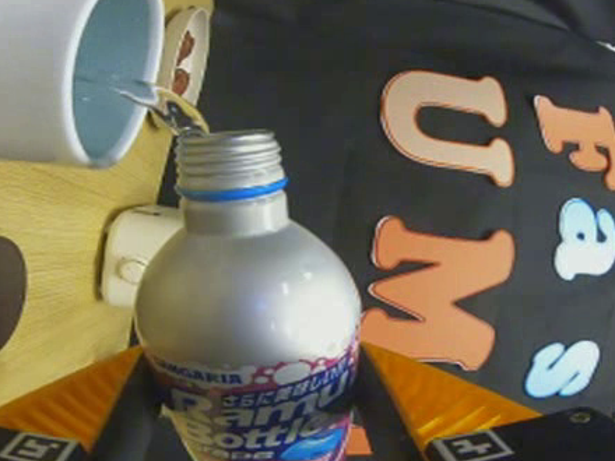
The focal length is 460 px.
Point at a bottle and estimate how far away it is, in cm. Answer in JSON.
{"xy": [248, 306], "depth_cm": 10.3}
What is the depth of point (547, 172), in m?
0.723
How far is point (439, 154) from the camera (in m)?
0.741
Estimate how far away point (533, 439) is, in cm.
6.7
